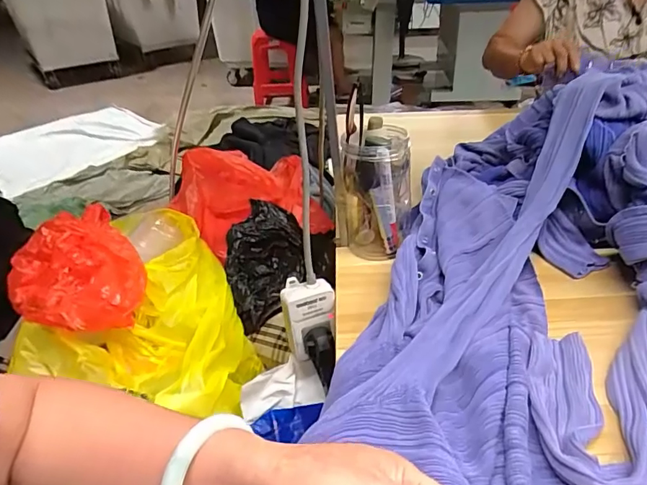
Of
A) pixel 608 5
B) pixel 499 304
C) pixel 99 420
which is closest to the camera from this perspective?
pixel 99 420

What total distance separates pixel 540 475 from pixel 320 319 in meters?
0.28

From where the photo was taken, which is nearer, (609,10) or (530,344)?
(530,344)

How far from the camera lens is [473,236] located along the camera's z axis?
56.7 cm

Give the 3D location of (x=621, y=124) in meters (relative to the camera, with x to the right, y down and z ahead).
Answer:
(0.358, -0.142, 0.530)

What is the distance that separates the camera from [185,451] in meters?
0.26

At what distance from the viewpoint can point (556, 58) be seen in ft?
2.85

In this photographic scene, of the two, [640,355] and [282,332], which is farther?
[282,332]

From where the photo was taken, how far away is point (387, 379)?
0.39 meters

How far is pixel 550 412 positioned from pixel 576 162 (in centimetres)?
30.7

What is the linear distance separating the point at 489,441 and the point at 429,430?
0.05m

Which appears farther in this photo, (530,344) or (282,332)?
(282,332)

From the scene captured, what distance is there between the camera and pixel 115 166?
2682 mm

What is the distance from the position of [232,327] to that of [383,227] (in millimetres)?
267

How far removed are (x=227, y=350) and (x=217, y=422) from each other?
363 millimetres

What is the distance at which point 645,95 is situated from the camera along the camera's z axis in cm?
52.0

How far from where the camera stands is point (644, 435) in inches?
13.43

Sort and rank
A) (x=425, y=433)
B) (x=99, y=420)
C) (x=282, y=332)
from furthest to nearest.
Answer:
(x=282, y=332)
(x=425, y=433)
(x=99, y=420)

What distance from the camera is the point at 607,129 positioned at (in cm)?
52.8

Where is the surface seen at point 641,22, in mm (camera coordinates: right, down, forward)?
(703, -487, 975)

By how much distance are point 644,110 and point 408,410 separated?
46.1 centimetres

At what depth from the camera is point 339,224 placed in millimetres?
631

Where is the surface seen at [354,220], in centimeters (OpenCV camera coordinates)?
(4.3, -2.9, 61.7)
